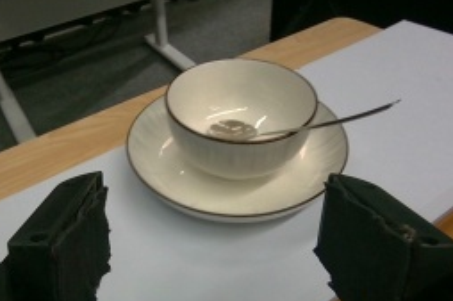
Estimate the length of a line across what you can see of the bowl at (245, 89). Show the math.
Actual span ≈ 10.7 cm
Edge pixels: (168, 119), (311, 119)
Span in the image = 311 - 168 = 143 px
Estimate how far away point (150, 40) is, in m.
1.90
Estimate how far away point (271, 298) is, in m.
0.26
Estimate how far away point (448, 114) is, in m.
0.38
